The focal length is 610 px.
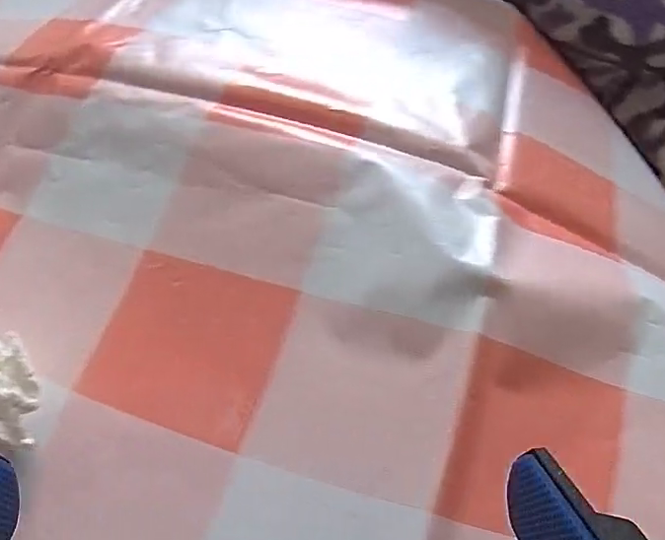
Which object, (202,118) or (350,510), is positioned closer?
(350,510)

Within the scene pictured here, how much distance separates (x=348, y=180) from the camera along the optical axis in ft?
0.686

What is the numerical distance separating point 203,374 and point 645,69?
0.326 m

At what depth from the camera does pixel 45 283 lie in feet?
0.632

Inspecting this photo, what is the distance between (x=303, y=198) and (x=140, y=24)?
0.443ft

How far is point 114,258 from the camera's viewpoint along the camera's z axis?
0.198 metres

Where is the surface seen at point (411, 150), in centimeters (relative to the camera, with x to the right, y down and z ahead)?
(3.0, -4.4, 22.2)

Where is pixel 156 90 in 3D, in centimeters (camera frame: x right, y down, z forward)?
(-7.0, -7.4, 23.3)

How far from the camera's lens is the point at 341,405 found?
172 mm

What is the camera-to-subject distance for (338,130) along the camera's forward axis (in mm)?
224

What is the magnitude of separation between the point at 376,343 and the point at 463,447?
0.041m

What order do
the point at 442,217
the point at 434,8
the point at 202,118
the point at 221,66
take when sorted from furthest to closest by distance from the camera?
the point at 434,8 → the point at 221,66 → the point at 202,118 → the point at 442,217

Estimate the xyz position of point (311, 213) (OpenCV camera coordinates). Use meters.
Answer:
(-0.007, -0.019, 0.204)

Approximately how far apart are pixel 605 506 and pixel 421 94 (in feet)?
0.565

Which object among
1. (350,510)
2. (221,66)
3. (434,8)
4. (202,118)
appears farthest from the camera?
(434,8)

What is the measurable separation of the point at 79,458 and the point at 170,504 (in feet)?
0.102

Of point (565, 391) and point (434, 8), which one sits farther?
point (434, 8)

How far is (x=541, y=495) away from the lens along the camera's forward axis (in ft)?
0.323

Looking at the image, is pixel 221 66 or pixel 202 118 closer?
pixel 202 118

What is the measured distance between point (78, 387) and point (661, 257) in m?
0.227

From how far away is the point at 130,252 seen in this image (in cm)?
19.9

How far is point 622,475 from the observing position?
163 mm

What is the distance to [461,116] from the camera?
241 millimetres
